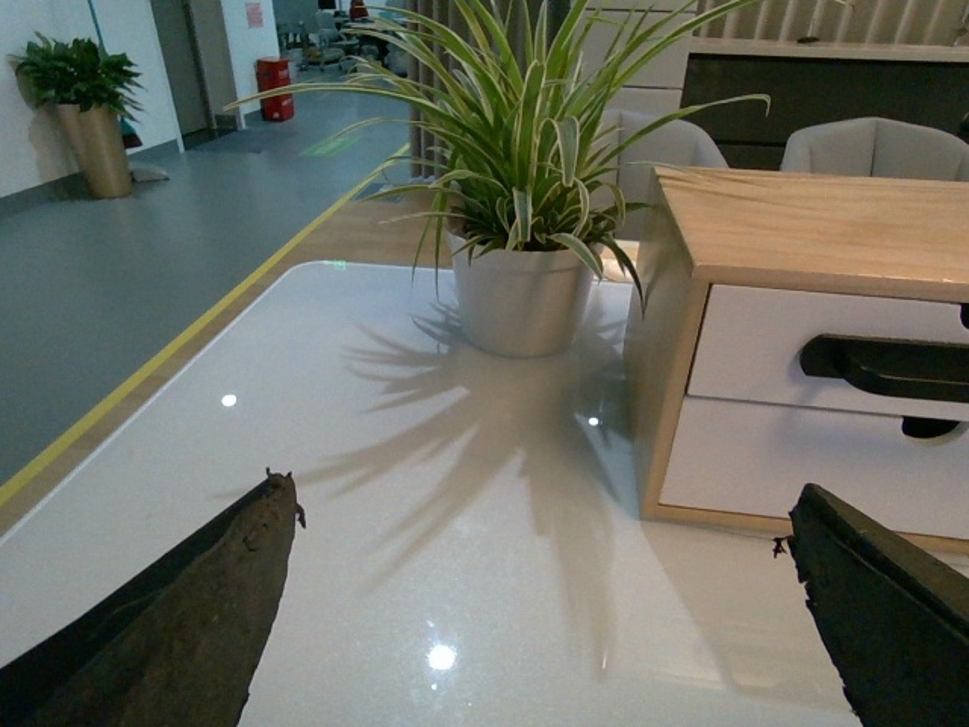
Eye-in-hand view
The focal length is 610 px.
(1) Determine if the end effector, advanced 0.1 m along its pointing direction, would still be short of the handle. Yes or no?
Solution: Yes
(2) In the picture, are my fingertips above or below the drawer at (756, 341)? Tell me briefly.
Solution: In the picture, the fingertips are below the drawer at (756, 341).
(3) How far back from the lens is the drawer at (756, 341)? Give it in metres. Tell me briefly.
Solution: 0.375 m or so.
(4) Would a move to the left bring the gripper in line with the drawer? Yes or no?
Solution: No
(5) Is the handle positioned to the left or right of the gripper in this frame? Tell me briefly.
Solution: Confirmed: right.
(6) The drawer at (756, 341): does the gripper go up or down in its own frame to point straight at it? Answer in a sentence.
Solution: It's down in the gripper's frame.
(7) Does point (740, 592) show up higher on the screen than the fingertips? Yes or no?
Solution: No.
